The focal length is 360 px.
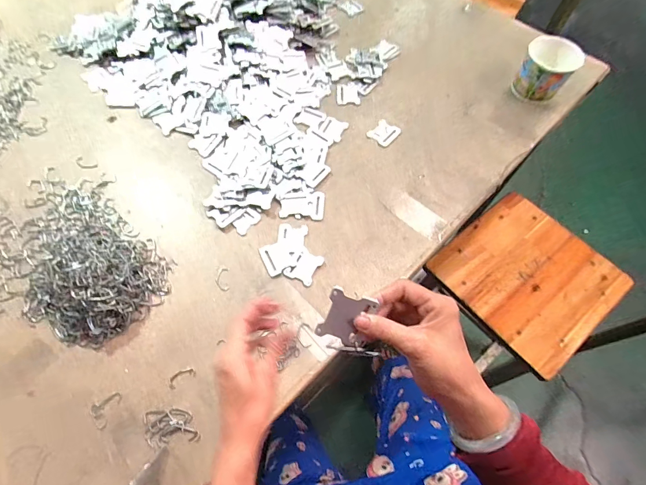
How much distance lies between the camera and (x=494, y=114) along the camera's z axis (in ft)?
2.28

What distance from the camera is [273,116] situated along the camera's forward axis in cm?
66.4

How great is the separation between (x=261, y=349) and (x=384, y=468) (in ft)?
1.18

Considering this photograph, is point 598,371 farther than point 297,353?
Yes

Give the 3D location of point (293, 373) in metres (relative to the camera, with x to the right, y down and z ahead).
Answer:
(-0.039, 0.172, 0.454)

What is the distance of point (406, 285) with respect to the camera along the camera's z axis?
315mm

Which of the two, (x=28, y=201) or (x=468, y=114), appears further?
(x=468, y=114)

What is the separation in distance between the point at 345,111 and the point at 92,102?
0.48 metres

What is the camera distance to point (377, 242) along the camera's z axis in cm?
55.2

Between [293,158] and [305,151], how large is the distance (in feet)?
0.10

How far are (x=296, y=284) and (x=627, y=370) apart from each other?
1.43 m

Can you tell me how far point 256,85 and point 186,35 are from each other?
16.4 centimetres

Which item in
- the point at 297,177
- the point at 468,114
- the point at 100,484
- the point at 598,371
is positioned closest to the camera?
the point at 100,484

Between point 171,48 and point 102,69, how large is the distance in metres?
0.15

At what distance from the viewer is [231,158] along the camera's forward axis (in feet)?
2.00

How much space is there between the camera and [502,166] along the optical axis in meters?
0.63

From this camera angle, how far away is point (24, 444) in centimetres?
39.0

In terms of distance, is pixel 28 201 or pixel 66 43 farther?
pixel 66 43

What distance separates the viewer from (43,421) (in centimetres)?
40.4

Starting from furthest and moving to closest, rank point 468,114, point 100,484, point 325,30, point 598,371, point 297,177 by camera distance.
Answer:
1. point 598,371
2. point 325,30
3. point 468,114
4. point 297,177
5. point 100,484

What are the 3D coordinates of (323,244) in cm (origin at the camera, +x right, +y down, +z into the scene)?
(-0.1, 0.4, 54.6)

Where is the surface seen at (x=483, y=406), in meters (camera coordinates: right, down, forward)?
(0.135, 0.139, 0.297)

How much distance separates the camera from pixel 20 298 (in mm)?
480
